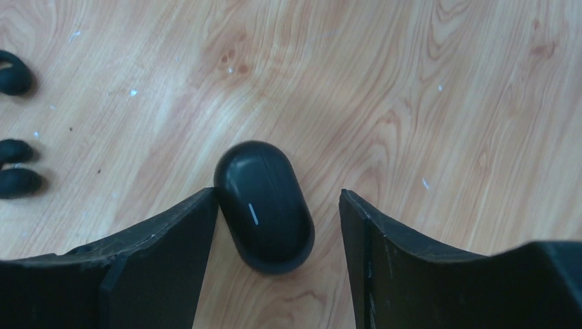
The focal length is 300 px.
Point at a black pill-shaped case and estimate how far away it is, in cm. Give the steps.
Location: (259, 195)
Edge pixels: (239, 144), (289, 271)
Apparent size = √((289 - 239)² + (271 - 144)²) = 136 px
Physical size ≈ 6.5 cm
Distance = focal length × physical size / apparent size = 300 × 6.5 / 136 = 14.3 cm
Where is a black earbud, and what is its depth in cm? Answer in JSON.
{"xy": [15, 75], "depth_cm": 13.3}
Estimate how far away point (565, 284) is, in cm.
3.1
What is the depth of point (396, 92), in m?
0.18
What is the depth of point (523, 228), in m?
0.20
